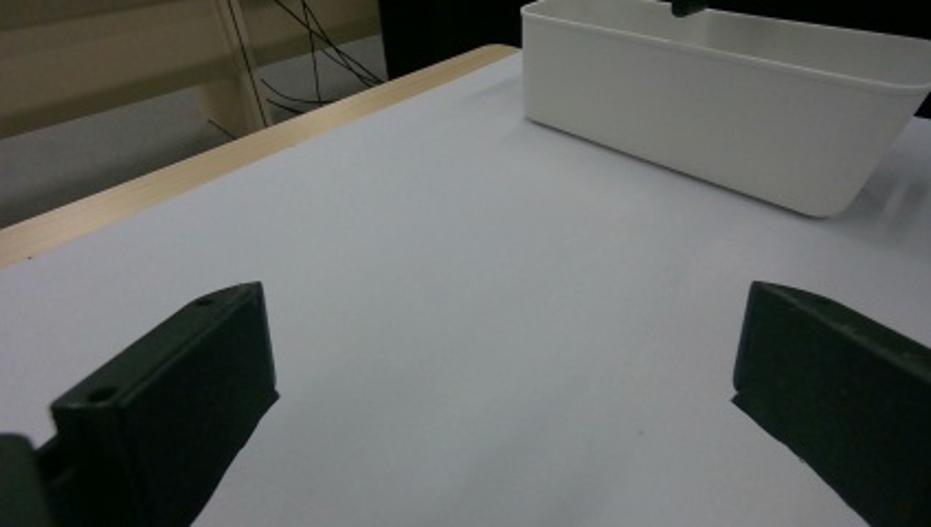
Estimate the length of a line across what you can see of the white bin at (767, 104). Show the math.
Physical size: about 25.7 cm
Opposite edges: (526, 79), (898, 132)
Size in the image = sqrt((898 - 526)^2 + (132 - 79)^2) = 376 px
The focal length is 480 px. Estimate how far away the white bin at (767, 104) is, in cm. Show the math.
Distance = focal length * physical size / size in the image = 480 * 25.7 / 376 = 32.8 cm
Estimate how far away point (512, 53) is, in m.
0.635
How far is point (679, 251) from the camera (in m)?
0.307
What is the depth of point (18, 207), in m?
1.526
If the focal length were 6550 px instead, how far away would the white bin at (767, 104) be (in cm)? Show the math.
Distance = focal length * physical size / size in the image = 6550 * 25.7 / 376 = 447.7 cm
